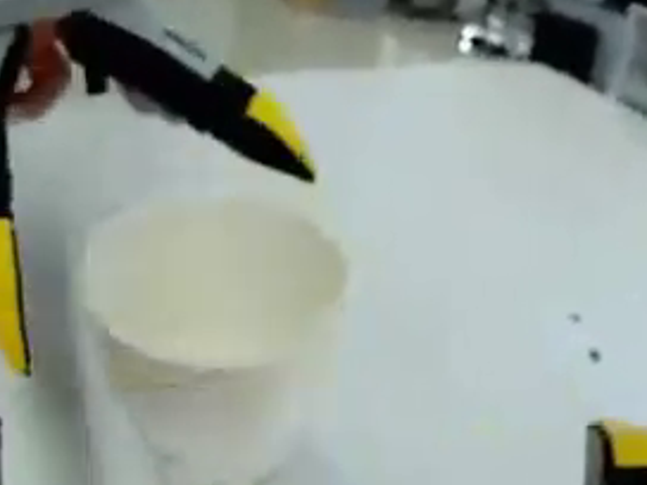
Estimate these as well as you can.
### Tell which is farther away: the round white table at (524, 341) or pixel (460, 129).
pixel (460, 129)

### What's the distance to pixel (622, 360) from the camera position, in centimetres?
approx. 27.2cm

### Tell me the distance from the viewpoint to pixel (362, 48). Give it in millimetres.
approx. 3831mm

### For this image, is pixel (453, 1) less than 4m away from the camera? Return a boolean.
false

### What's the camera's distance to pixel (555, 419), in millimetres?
approx. 235mm

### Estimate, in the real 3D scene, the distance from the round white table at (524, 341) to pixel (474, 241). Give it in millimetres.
approx. 100mm

